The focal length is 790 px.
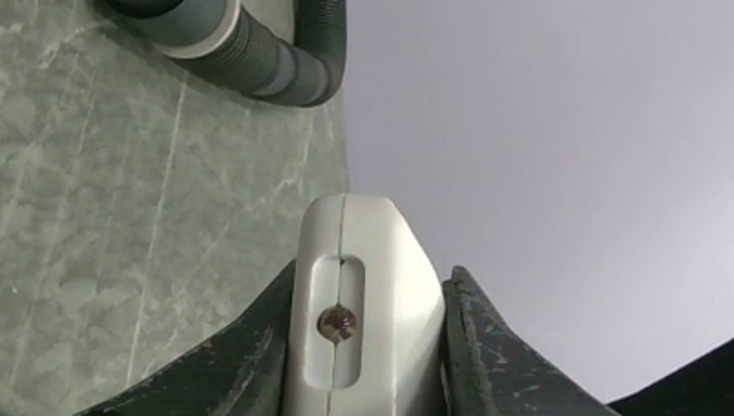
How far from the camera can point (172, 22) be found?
0.391 m

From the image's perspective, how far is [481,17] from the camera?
913mm

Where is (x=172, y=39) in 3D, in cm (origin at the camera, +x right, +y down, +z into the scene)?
(-10.0, -8.7, 41.1)

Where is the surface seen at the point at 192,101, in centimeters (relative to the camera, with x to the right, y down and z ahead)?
(-10.7, -6.6, 49.2)

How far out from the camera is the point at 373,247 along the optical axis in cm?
10.8

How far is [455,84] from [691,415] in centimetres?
76.5

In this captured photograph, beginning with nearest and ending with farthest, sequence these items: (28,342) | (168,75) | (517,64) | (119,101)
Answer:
(28,342), (119,101), (168,75), (517,64)

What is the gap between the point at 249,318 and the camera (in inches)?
4.51

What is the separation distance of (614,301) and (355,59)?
406mm

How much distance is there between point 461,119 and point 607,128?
0.163 metres

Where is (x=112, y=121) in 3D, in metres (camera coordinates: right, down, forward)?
(-0.125, -0.043, 0.395)

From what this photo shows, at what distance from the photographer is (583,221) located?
2.768 ft

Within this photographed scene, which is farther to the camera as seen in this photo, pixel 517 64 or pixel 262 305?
pixel 517 64

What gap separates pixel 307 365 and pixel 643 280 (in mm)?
782

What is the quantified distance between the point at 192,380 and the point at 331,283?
0.023 m

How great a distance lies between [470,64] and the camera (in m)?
0.905

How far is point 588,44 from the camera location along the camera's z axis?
879 mm

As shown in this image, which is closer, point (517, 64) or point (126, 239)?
point (126, 239)

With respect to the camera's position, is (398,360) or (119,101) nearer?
(398,360)

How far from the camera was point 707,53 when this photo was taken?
84.8 centimetres

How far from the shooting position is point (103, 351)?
0.365 metres

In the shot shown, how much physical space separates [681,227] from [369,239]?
78.7cm

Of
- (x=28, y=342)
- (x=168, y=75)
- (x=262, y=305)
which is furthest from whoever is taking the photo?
(x=168, y=75)
